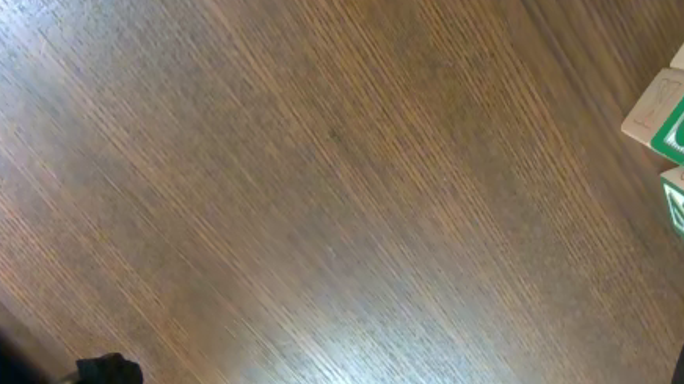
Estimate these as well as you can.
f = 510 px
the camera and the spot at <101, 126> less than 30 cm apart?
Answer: Yes
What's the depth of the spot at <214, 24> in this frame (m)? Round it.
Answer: The distance from the camera to the spot at <214, 24> is 0.22 m.
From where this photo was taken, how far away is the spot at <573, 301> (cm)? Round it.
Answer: The spot at <573, 301> has a depth from the camera of 24 cm.
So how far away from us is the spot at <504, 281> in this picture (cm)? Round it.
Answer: In this image, the depth of the spot at <504, 281> is roughly 24 cm.
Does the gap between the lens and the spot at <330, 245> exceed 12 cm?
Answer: Yes
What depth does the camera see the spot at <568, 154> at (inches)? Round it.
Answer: Seen from the camera, the spot at <568, 154> lies at a depth of 9 in.
